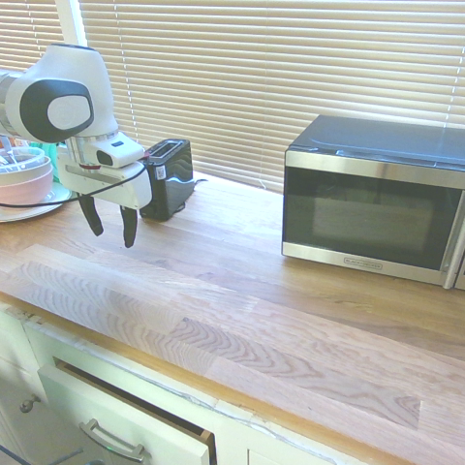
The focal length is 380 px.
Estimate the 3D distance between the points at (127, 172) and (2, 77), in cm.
20.2
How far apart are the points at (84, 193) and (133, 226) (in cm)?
11.0
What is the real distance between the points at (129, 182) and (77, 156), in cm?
9.6
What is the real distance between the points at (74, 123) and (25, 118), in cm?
6.1
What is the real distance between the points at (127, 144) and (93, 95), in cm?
9.1
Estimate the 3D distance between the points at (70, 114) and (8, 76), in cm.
8.9
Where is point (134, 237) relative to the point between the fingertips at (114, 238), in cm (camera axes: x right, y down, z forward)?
4.6, -0.2, -2.4
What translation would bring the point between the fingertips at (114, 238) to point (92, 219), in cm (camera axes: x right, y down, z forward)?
-3.9, -3.8, -1.1
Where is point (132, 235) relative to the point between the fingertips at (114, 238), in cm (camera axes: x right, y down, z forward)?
4.6, -0.6, -3.2
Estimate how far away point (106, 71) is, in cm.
59.7
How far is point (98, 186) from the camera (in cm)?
67.7
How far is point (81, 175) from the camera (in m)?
0.685
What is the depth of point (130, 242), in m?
0.727
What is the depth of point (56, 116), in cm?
51.9
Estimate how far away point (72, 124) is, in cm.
54.2
